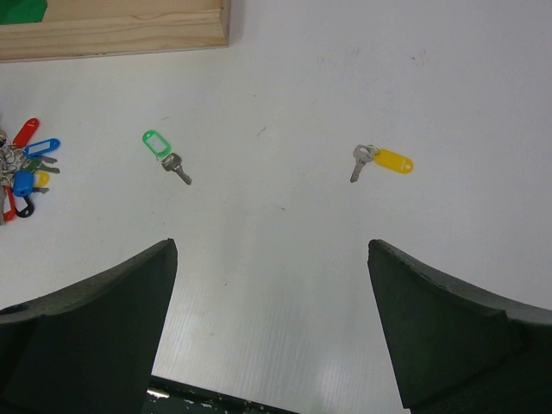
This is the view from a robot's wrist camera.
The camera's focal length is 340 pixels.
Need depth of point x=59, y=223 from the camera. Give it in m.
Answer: 0.415
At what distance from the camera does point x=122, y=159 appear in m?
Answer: 0.440
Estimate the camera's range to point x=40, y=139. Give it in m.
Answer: 0.461
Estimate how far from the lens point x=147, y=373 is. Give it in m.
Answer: 0.117
